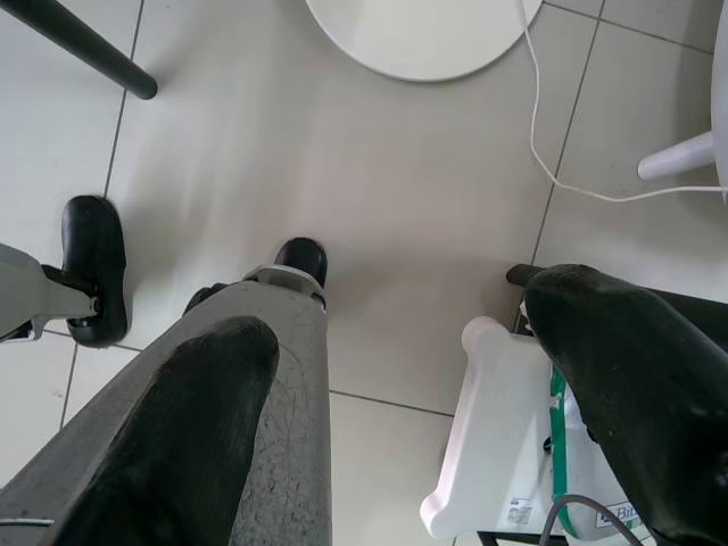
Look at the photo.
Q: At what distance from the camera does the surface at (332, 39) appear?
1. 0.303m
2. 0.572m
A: 2. 0.572m
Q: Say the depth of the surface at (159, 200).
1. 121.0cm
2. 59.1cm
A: 2. 59.1cm
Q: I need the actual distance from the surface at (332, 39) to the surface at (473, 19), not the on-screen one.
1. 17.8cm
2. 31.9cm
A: 1. 17.8cm
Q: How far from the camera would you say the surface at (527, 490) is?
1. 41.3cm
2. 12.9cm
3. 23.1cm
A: 1. 41.3cm
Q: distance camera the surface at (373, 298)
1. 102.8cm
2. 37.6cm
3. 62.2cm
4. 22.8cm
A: 3. 62.2cm
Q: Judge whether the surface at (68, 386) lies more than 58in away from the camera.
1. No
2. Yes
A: 1. No
